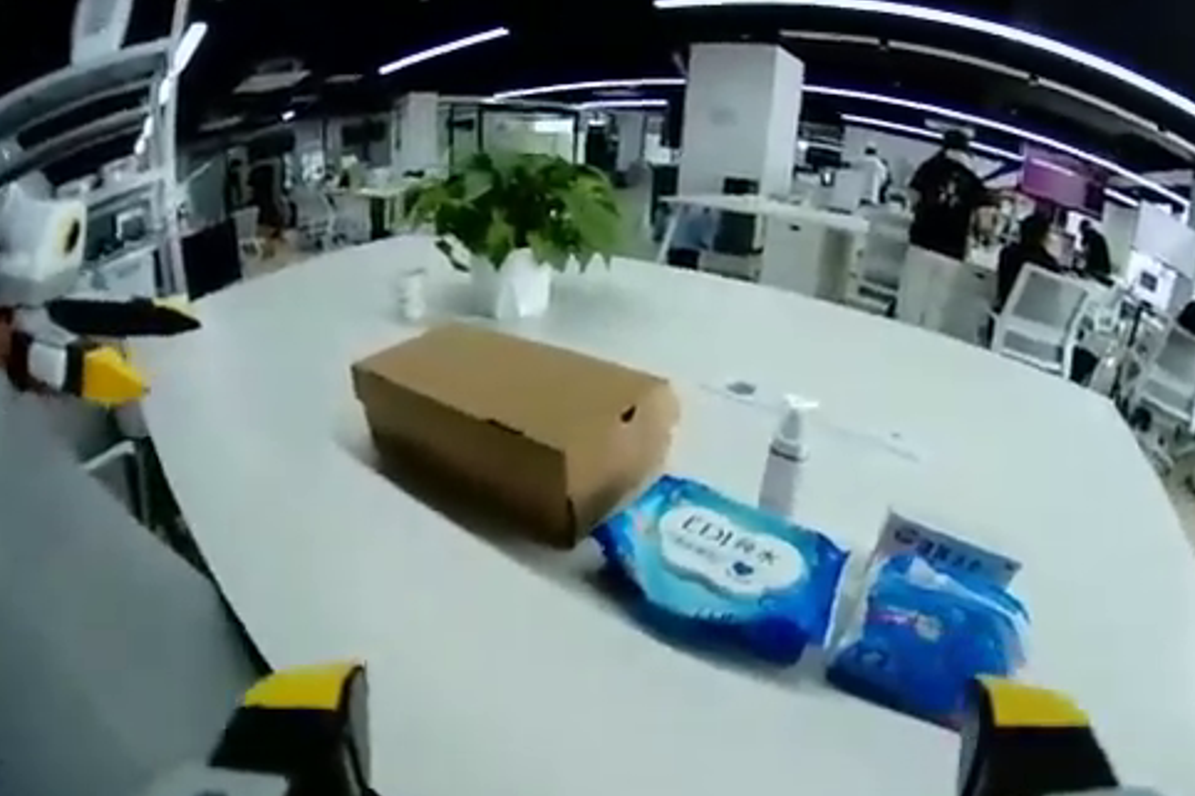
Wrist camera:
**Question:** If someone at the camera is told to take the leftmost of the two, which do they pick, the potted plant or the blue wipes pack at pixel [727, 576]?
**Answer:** The potted plant

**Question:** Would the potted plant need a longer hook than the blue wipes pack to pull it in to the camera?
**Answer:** Yes

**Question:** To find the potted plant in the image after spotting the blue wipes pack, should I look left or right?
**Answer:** Left

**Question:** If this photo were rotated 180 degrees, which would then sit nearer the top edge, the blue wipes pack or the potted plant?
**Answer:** The blue wipes pack

